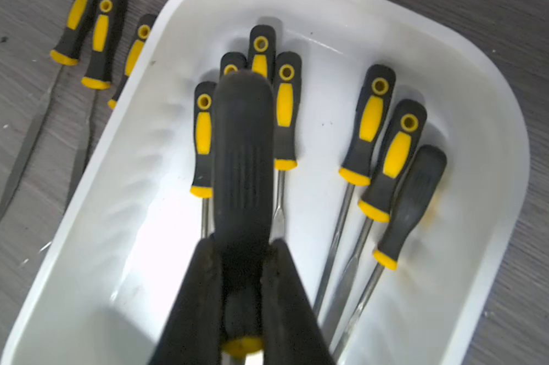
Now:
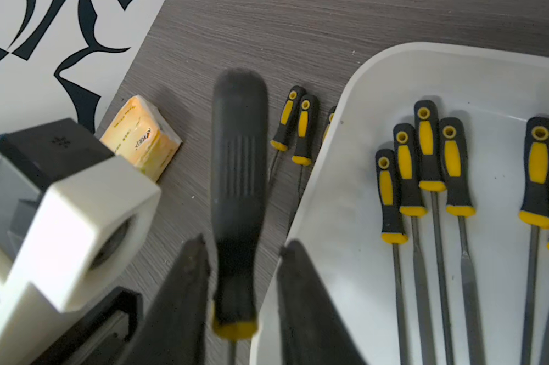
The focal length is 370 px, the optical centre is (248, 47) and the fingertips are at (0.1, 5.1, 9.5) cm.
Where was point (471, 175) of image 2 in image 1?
[299, 122]
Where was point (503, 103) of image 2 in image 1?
[346, 40]
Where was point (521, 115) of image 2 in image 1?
[362, 58]
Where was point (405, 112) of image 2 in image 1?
[238, 34]
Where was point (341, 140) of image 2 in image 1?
[156, 73]
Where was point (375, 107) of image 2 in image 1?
[202, 28]
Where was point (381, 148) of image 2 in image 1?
[203, 81]
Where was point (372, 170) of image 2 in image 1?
[188, 109]
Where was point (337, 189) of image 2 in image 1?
[144, 130]
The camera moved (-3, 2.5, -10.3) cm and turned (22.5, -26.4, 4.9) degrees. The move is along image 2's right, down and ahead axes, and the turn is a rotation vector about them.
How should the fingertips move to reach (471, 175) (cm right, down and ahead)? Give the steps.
In image 1: (299, 122)
Lens distortion: small
Without the rotation = (299, 122) rotated by (-22.5, 26.4, -4.9) degrees = (556, 324)
Parallax in y = 324 - 175 = 149 px
Pixels from centre = 324 - 47 = 277 px
Depth = (focal length * move down - pixels from centre * move ahead) / parallax = (370 * 2.5 - 277 * (-10.3)) / 149 = (925 - (-2853.1)) / 149 = 3778.1 / 149 = 25.4 cm
Right of the camera ~ 15.3 cm
Down from the camera ~ 8.3 cm
From the fingertips = (right, down, depth) - fingertips = (15.3, 8.3, 25.4) - (0.1, 5.1, 9.5) = (15.2, 3.2, 15.9) cm
Between the fingers? no
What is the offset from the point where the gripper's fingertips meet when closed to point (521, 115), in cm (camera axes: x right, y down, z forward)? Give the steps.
In image 1: (362, 58)
Lens distortion: small
Without the rotation = (362, 58) rotated by (-22.5, 26.4, -4.9) degrees = (640, 223)
Parallax in x = 640 - 521 = 119 px
Pixels from centre = 640 - 248 = 392 px
Depth = (focal length * move right - pixels from centre * move ahead) / parallax = (370 * (-3) - 392 * (-10.3)) / 119 = (-1110 - (-4037.6)) / 119 = 2927.6 / 119 = 24.6 cm
Right of the camera ~ 18.2 cm
Down from the camera ~ 4.3 cm
From the fingertips = (right, down, depth) - fingertips = (18.2, 4.3, 24.6) - (0.1, 5.1, 9.5) = (18.1, -0.8, 15.1) cm
Between the fingers? no
